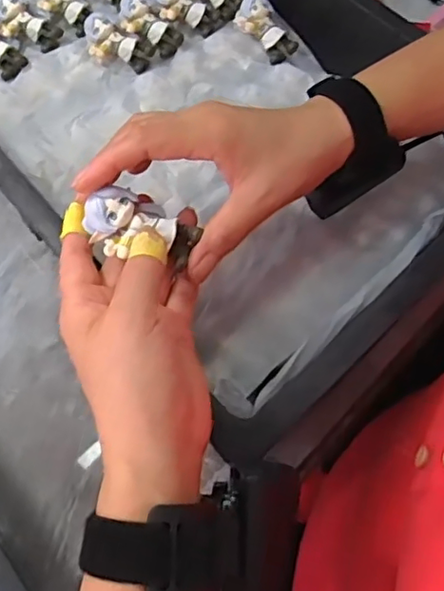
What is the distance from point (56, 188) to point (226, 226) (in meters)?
0.177

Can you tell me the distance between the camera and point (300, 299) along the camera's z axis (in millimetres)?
398

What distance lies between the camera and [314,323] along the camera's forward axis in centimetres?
39.1

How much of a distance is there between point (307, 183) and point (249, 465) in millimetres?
149

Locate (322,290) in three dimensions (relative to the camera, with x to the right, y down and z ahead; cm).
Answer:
(6.8, -0.5, 40.3)

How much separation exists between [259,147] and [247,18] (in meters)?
0.229

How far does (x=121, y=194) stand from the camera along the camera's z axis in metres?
0.311

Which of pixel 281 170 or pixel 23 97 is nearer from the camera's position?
pixel 281 170

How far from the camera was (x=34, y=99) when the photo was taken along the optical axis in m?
0.468

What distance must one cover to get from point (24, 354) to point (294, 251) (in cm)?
20.2

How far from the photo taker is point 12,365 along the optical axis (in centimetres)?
41.6

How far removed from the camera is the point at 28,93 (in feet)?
1.542

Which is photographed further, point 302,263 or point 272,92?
point 272,92

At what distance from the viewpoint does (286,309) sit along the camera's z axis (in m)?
0.397

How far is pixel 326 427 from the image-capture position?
417 millimetres

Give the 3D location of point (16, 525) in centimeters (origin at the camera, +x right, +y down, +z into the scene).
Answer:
(-12.8, 14.1, 38.4)

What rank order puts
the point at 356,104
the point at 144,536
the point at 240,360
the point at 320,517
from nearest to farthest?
the point at 144,536
the point at 356,104
the point at 240,360
the point at 320,517

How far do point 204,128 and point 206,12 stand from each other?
24.8 centimetres

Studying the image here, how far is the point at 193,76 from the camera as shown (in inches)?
18.67

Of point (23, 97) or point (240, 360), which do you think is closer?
point (240, 360)

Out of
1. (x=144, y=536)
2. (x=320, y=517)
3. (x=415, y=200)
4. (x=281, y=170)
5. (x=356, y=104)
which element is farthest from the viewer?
(x=320, y=517)

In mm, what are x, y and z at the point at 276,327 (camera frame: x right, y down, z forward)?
(35, 20, 394)

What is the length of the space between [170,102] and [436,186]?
221mm
